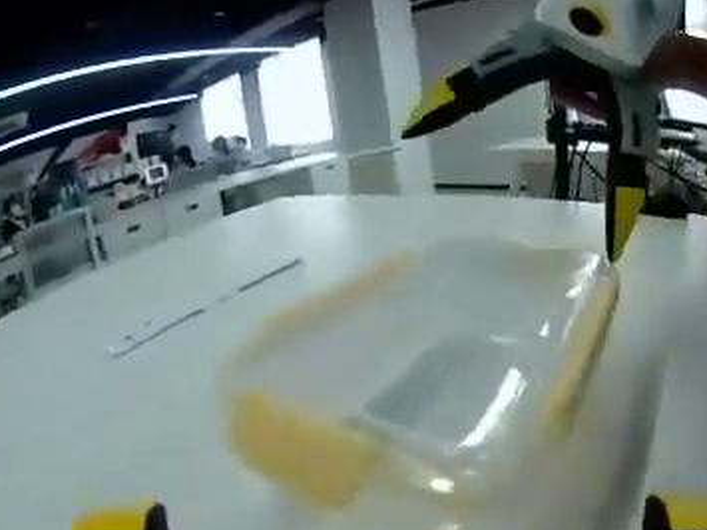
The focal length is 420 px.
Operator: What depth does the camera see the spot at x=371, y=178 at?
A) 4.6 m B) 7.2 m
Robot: A
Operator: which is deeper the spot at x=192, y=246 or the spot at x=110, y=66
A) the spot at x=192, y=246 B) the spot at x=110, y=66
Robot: B
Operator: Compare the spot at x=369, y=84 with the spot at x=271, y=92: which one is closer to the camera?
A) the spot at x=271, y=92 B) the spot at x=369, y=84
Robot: B
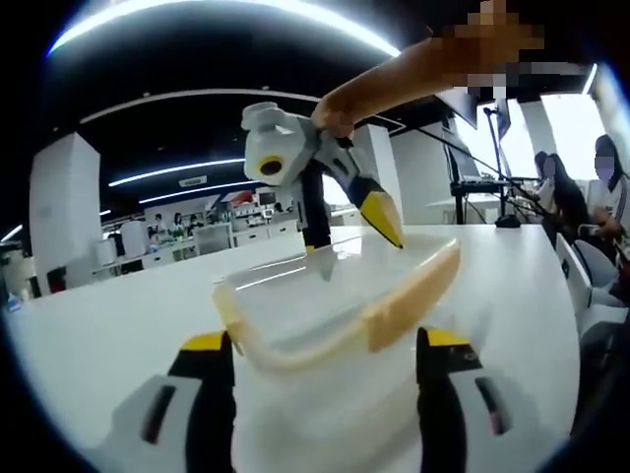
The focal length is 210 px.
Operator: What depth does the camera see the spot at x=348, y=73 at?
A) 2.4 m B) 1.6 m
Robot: A
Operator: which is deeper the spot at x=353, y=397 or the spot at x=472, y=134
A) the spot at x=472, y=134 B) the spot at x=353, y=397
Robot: A
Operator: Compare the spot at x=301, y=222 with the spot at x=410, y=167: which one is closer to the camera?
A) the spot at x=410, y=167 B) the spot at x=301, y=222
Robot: B
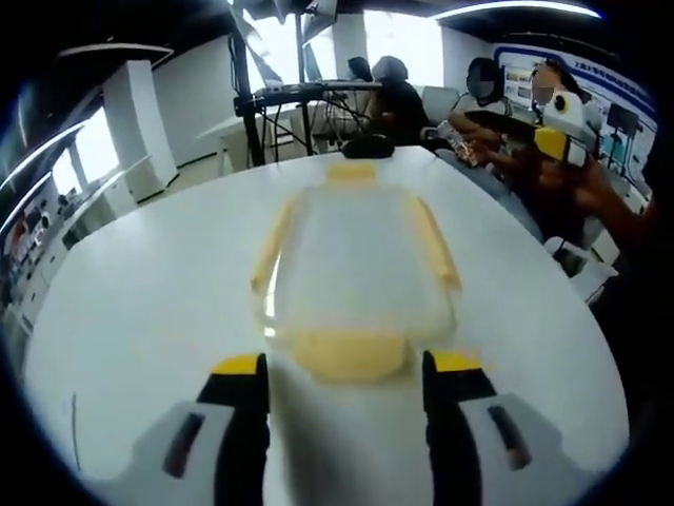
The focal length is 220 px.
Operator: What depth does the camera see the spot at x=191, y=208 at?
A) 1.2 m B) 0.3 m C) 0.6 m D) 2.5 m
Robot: B
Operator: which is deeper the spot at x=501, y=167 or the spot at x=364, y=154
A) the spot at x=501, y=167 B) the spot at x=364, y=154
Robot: A
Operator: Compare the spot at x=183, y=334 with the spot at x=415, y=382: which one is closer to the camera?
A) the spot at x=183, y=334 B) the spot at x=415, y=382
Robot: B
